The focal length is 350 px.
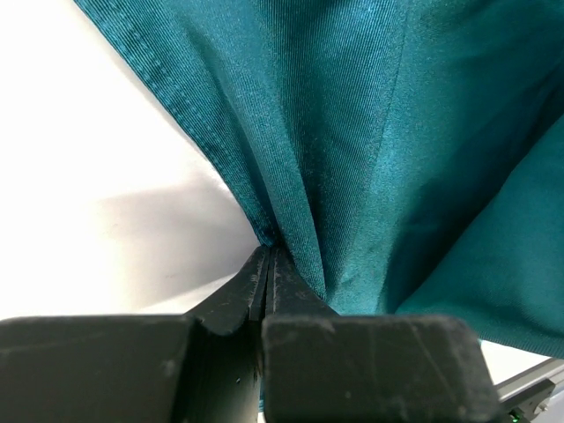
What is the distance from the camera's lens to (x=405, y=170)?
0.525 ft

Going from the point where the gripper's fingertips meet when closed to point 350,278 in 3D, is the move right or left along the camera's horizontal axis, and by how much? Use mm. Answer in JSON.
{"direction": "right", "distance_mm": 40}

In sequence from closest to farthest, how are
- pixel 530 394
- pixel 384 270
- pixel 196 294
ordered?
pixel 196 294 → pixel 384 270 → pixel 530 394

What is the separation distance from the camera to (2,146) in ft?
0.308

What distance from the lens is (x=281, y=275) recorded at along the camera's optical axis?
0.106 meters

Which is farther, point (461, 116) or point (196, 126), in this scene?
point (461, 116)

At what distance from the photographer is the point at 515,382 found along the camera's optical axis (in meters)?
0.390

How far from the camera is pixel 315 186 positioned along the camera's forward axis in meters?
0.145

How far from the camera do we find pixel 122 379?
30 millimetres

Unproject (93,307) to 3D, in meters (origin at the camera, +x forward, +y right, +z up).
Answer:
(0.126, -0.071, -0.034)

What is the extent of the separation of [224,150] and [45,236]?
0.209 feet

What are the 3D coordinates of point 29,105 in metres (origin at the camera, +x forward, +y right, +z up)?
(0.093, -0.069, 0.030)

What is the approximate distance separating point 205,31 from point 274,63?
0.027 m

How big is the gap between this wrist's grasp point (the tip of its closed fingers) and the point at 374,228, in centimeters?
5.4

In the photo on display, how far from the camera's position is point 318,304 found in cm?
8.4

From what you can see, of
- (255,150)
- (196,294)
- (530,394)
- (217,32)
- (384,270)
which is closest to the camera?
(217,32)

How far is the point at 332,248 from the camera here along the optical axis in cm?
16.1

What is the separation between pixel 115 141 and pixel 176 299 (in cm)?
6.8

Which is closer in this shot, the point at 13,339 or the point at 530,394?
the point at 13,339

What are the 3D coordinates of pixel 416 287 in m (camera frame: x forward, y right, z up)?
(0.203, 0.078, -0.042)

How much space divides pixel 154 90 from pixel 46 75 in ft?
0.090

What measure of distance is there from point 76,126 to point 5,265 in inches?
1.98

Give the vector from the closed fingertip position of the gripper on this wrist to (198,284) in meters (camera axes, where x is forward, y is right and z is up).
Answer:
(-0.006, -0.030, -0.012)

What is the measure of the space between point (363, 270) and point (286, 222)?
0.210 feet

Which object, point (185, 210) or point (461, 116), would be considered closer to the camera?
point (185, 210)

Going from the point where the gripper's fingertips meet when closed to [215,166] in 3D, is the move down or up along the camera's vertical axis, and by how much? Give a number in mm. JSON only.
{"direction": "up", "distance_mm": 34}

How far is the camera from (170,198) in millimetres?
122
